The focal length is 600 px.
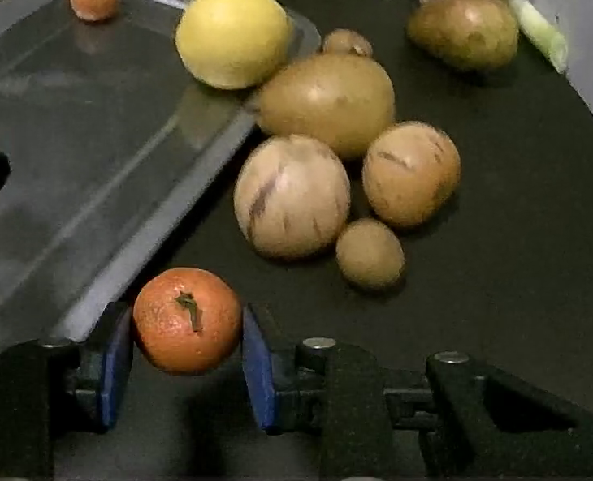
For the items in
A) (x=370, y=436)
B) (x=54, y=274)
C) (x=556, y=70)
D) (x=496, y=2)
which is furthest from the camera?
(x=556, y=70)

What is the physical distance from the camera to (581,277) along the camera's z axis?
287 mm

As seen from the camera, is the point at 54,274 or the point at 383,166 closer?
the point at 54,274

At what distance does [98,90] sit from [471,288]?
224 mm

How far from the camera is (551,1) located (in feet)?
1.334

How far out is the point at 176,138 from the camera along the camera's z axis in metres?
0.305

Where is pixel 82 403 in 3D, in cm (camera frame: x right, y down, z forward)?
(-3.6, 2.9, 9.8)

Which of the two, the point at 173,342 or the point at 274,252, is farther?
the point at 274,252

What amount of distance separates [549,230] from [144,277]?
0.207 m

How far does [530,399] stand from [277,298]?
0.174 m

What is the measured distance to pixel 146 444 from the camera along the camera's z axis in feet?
0.675

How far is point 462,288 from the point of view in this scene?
0.896 feet

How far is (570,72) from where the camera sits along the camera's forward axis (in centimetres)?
40.2

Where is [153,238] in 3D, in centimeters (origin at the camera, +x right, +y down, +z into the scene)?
(-5.9, 0.0, 24.6)

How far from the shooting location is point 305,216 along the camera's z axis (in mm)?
245

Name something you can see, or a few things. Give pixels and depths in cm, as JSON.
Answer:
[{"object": "black table", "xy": [544, 247], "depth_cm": 29.6}, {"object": "orange mandarin", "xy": [186, 319], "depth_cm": 14.2}]

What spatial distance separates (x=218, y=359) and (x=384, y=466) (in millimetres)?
84

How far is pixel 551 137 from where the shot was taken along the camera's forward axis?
35.5 centimetres
